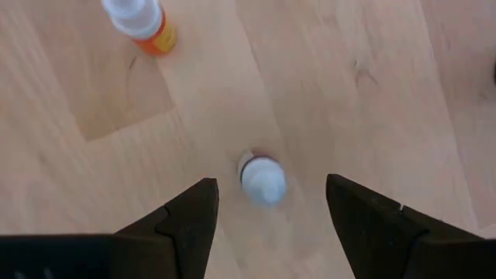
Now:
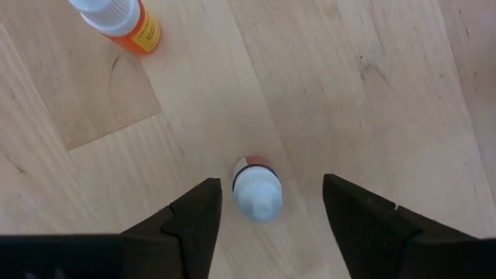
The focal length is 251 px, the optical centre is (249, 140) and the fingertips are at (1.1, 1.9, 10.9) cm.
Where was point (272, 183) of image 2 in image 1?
[277, 172]
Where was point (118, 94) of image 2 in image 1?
[135, 90]
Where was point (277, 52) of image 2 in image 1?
[280, 55]
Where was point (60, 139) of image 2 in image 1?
[80, 131]
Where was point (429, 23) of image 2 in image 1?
[416, 35]
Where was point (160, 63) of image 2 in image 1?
[174, 63]
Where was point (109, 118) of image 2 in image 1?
[126, 112]
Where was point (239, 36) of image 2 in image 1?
[245, 40]
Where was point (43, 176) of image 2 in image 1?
[62, 165]
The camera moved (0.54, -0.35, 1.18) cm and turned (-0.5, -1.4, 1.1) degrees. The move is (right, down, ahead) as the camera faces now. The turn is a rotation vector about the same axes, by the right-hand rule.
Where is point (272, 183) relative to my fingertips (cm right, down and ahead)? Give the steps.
Same point in image 1: (277, 172)
Lens distortion: small
Corrected for the turn = (277, 172) rotated by (0.5, 1.4, -1.1) degrees = (284, 169)
Disparity in y = 169 - 183 = -14 px
Pixels from centre = 169 - 140 = 29 px
Depth = (focal length * move down - pixels from centre * move ahead) / disparity = (251 * (-0.35) - 29 * 1.18) / (-14) = (-87.85 - 34.22) / (-14) = -122.07 / (-14) = 8.7 cm
Right of the camera = (x - centre x) * depth / focal length = (272 - 249) * 8.7 / 251 = 0.8 cm
Down from the camera = (y - centre y) * depth / focal length = (183 - 140) * 8.7 / 251 = 1.5 cm
From the fingertips = (right, down, depth) - fingertips = (0.8, 1.5, 8.7) - (1.1, 1.9, 10.9) = (-0.3, -0.4, -2.2) cm
Between the fingers? maybe
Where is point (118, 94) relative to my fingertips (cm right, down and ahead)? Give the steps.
Same point in image 1: (135, 90)
Lens distortion: small
Corrected for the turn = (135, 90) rotated by (0.5, 1.4, -1.1) degrees = (141, 90)
Disparity in x = 141 - 118 = 23 px
Pixels from centre = 141 - 249 = -108 px
Depth = (focal length * move right - pixels from centre * move ahead) / disparity = (251 * 0.54 - (-108) * 1.18) / 23 = (135.54 - (-127.44)) / 23 = 262.98 / 23 = 11.4 cm
Right of the camera = (x - centre x) * depth / focal length = (118 - 249) * 11.4 / 251 = -5.9 cm
Down from the camera = (y - centre y) * depth / focal length = (94 - 140) * 11.4 / 251 = -2.1 cm
From the fingertips = (right, down, depth) - fingertips = (-5.9, -2.1, 11.4) - (1.1, 1.9, 10.9) = (-7.0, -4.0, 0.5) cm
Between the fingers? no
